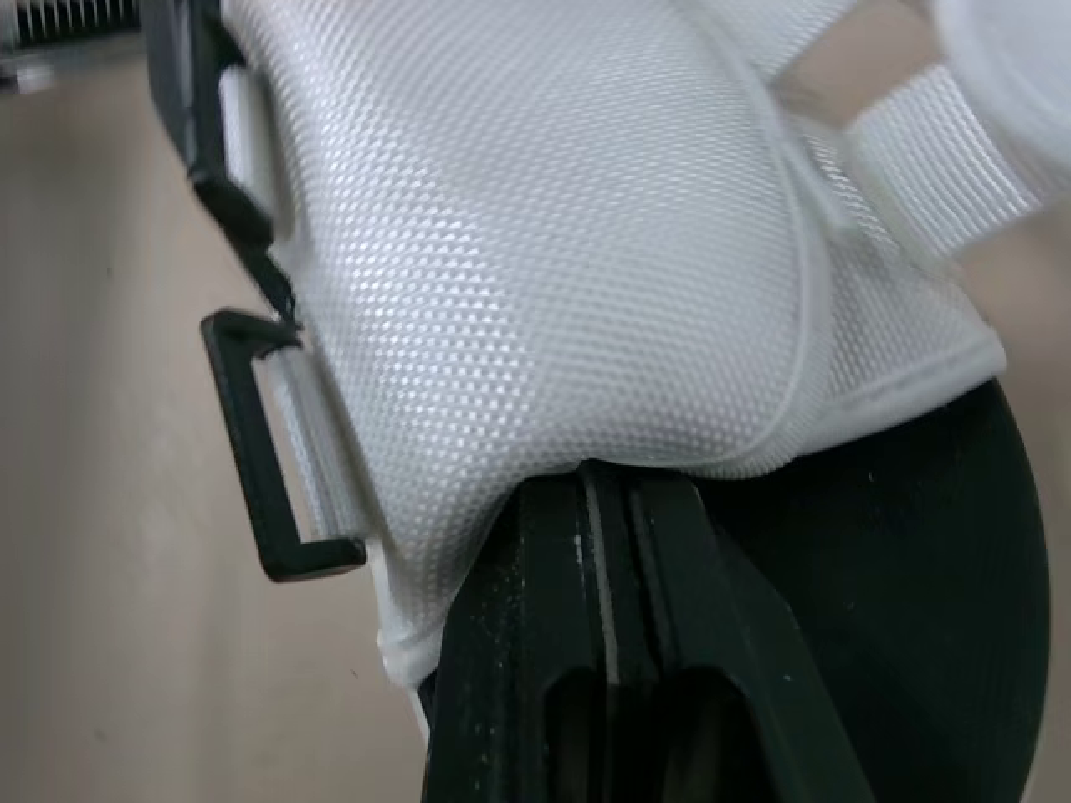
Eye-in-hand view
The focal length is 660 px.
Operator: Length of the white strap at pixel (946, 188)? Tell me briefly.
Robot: Looks like 2.6 cm.
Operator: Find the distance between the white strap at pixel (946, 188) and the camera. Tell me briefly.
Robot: Roughly 9.7 cm.
